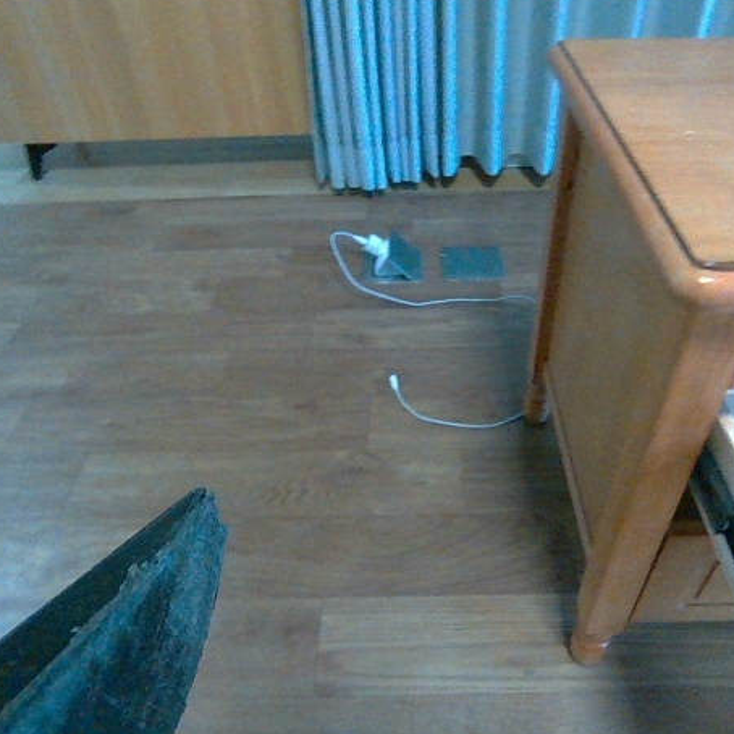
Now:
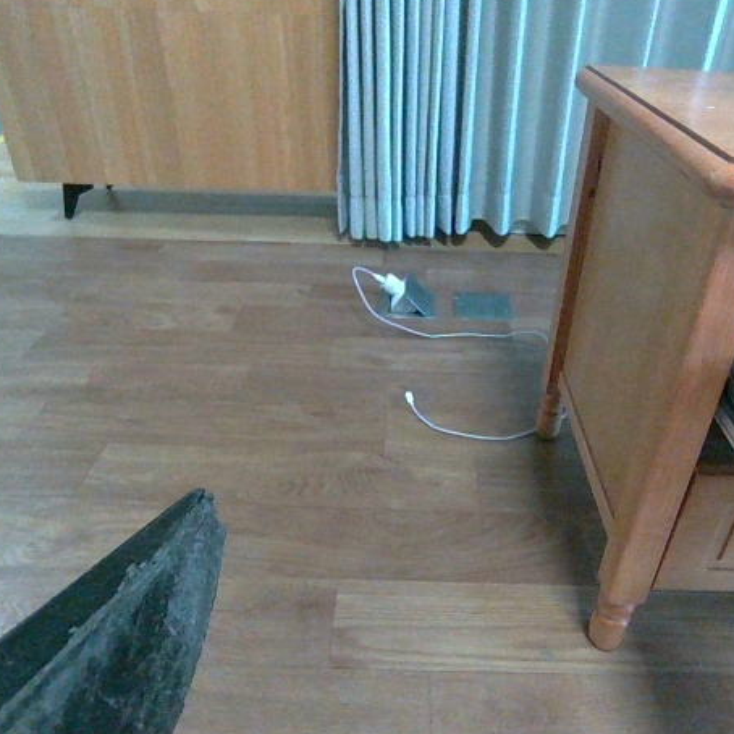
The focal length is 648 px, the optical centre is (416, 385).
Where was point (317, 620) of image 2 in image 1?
[303, 644]
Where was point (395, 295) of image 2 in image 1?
[379, 256]
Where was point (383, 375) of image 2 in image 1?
[367, 356]
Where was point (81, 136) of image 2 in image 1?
[36, 93]
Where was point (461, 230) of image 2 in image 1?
[449, 172]
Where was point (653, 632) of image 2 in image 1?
[635, 644]
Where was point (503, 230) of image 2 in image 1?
[494, 169]
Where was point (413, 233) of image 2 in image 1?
[397, 179]
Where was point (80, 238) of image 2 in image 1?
[49, 204]
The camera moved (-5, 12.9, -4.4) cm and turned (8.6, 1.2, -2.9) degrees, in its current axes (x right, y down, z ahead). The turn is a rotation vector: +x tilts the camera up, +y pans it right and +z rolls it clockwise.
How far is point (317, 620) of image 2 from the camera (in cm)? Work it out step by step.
Match in image 1: (303, 644)
Lens distortion: small
Without the rotation = (303, 644) rotated by (-8.6, -1.2, 2.9) degrees = (263, 759)
Parallax in y = 759 - 620 = 139 px
Pixels from centre = 759 - 385 = 374 px
Depth = (focal length * move down - pixels from centre * move ahead) / parallax = (648 * 12.9 - 374 * (-4.4)) / 139 = (8359.2 - (-1645.6)) / 139 = 10004.8 / 139 = 72.0 cm
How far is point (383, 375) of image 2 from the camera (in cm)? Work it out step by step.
Match in image 1: (367, 356)
Lens distortion: small
Without the rotation = (367, 356) rotated by (-8.6, -1.2, 2.9) degrees = (352, 451)
Parallax in y = 451 - 375 = 76 px
Pixels from centre = 451 - 385 = 66 px
Depth = (focal length * move down - pixels from centre * move ahead) / parallax = (648 * 12.9 - 66 * (-4.4)) / 76 = (8359.2 - (-290.4)) / 76 = 8649.6 / 76 = 113.8 cm
